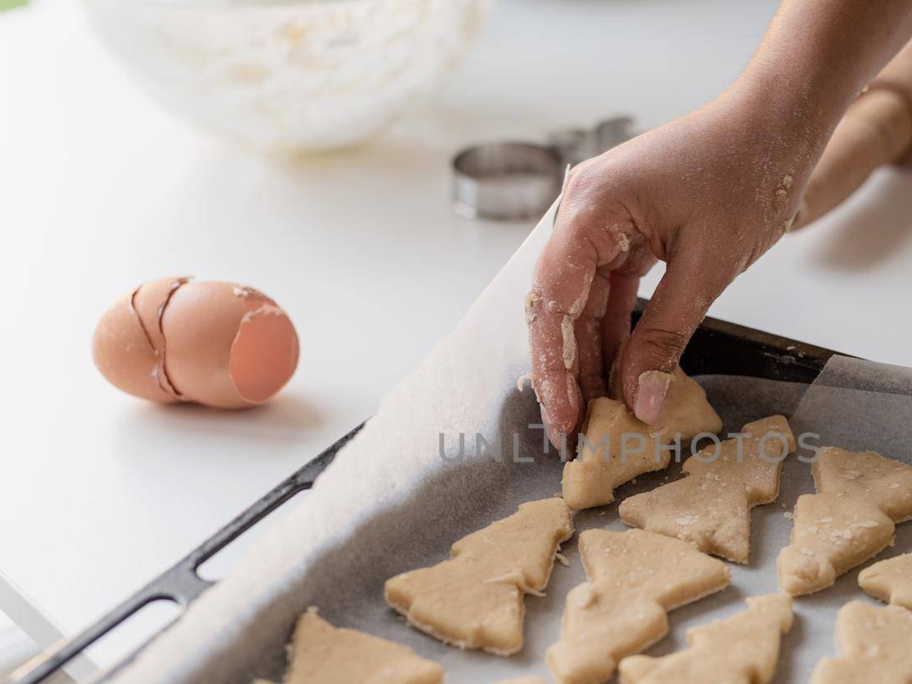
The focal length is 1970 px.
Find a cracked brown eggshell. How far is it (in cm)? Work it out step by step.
Position in the image: (195, 344)
Edges: (92, 336), (296, 349)
Apparent span = √((296 - 92)² + (349 - 336)²) = 204 px
True span ≈ 6.1 cm
Depth = focal length × true span / apparent span = 1970 × 6.1 / 204 = 58.9 cm
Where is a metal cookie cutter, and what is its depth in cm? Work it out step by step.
Position in the image: (527, 170)
Edges: (452, 201), (634, 126)
Apparent span = √((634 - 452)² + (201 - 126)²) = 197 px
True span ≈ 7.3 cm
Depth = focal length × true span / apparent span = 1970 × 7.3 / 197 = 73.0 cm
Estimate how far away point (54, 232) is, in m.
0.706
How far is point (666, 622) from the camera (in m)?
0.523
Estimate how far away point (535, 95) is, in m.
0.819
